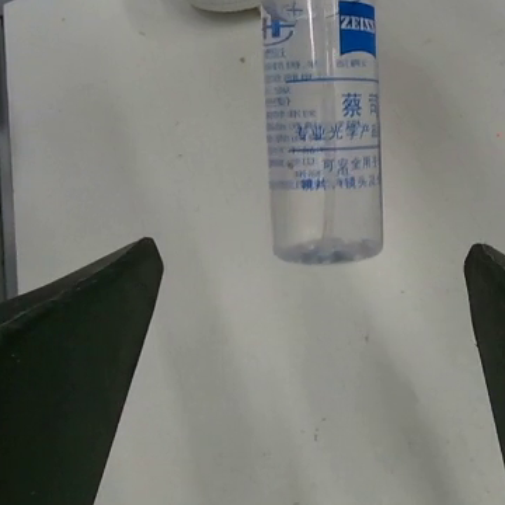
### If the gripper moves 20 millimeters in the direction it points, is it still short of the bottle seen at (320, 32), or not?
Yes

